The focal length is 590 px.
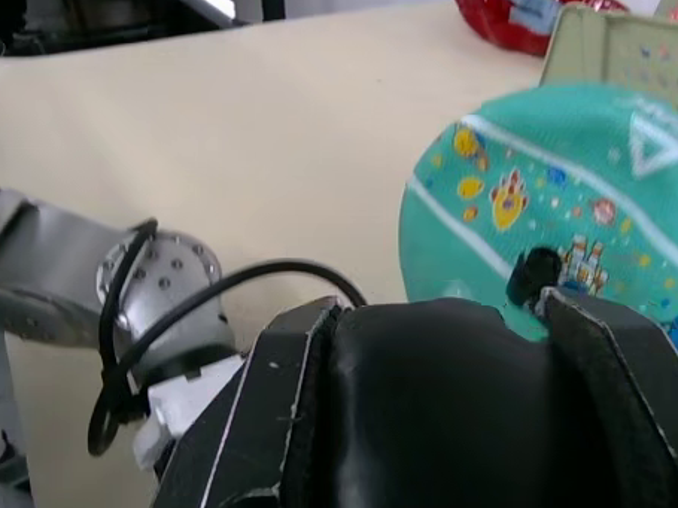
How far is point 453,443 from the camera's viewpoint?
0.066 metres

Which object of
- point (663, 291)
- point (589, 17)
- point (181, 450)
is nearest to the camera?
point (181, 450)

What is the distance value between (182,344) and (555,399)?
21.5 centimetres

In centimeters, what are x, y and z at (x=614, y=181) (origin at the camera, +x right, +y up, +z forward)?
(12.2, 3.3, 25.1)

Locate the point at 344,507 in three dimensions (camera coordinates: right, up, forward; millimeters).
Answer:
(1, -28, 63)

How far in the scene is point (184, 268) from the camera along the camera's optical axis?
11.24 inches

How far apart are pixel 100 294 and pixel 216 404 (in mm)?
232

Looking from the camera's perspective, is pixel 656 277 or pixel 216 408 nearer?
pixel 216 408

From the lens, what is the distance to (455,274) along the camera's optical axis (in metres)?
0.270

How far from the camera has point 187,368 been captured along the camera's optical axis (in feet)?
0.852

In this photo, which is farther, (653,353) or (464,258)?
(464,258)

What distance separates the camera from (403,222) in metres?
0.306

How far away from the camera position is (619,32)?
51.0cm

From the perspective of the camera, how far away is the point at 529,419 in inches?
2.66

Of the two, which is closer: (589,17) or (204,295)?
(204,295)

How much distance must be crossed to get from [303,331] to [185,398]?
185 mm

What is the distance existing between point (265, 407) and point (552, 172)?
0.784 ft

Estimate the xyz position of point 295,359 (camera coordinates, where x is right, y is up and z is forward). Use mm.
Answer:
(-5, -13, 72)

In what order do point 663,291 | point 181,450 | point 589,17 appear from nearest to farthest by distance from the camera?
point 181,450 < point 663,291 < point 589,17

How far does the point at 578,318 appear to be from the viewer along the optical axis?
7.8 centimetres

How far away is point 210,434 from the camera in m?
0.063
